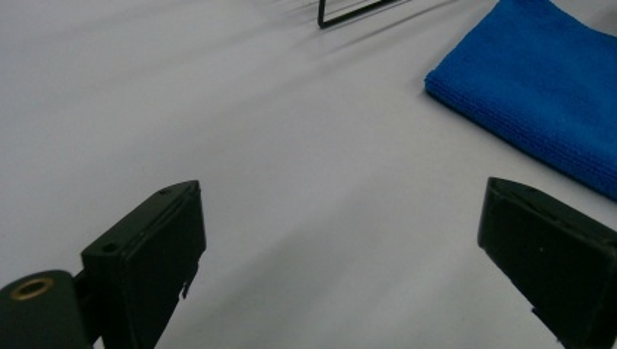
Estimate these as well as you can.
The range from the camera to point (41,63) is 195 mm.
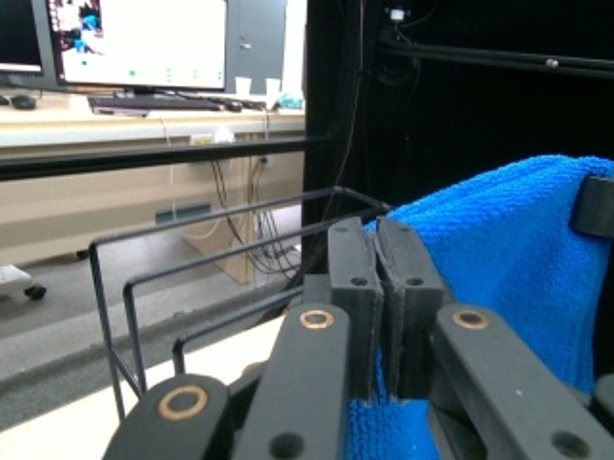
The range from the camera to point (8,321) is 1509 mm.
